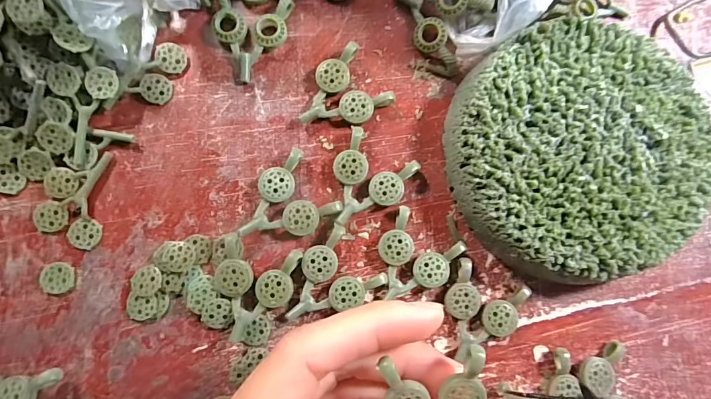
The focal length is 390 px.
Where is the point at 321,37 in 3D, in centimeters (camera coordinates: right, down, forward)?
(-1.4, -7.0, 16.9)

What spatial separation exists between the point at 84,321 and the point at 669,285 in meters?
0.24

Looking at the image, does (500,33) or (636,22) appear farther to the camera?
(636,22)

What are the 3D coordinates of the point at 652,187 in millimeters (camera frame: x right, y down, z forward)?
(113, -5, 144)

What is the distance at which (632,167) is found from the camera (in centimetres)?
14.2

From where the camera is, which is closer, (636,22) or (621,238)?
(621,238)

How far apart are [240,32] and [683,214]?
0.19 meters

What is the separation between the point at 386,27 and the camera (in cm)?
17.1

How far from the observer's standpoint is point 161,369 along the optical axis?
5.82 inches

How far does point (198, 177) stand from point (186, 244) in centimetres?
2.7

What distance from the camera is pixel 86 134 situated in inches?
6.04

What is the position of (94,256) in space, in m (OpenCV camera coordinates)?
(-0.100, 0.022, 0.152)

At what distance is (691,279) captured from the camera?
163 mm

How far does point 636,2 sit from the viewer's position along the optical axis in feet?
0.59

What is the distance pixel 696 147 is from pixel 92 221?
0.23 m

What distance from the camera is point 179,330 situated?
149 millimetres

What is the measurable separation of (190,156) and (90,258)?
5.3cm

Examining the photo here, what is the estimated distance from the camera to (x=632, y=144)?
14.3 centimetres

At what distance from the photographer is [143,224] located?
154 mm

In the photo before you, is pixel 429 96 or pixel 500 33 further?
pixel 429 96

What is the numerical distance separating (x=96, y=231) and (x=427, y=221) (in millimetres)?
130
